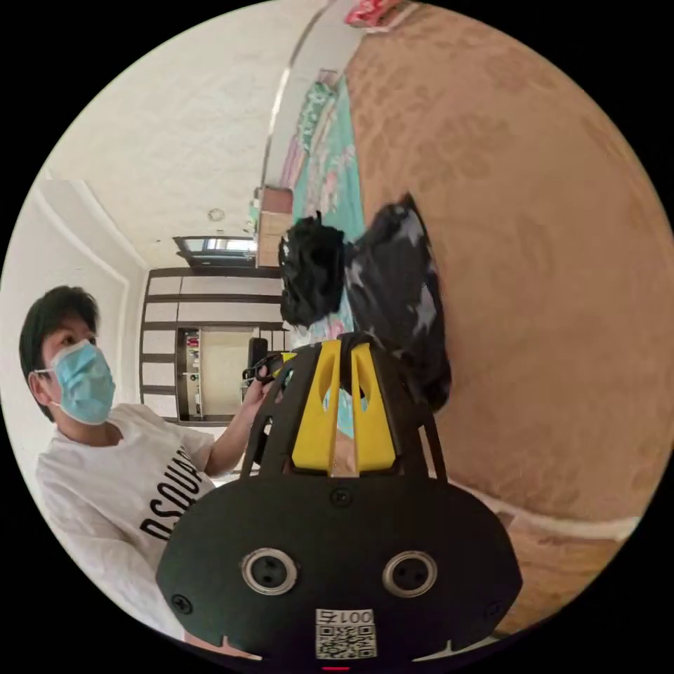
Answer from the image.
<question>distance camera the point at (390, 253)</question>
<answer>About 0.33 metres.</answer>
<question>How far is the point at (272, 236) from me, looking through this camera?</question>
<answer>Somewhere near 2.04 metres.</answer>
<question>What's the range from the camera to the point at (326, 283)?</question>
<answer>0.61 metres, roughly.</answer>
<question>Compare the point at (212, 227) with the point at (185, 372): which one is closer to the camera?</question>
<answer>Going with the point at (212, 227).</answer>
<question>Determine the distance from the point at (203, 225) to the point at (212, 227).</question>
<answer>My estimate is 0.14 metres.</answer>
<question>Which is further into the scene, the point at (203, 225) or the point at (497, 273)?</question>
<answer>The point at (203, 225) is the more distant one.</answer>
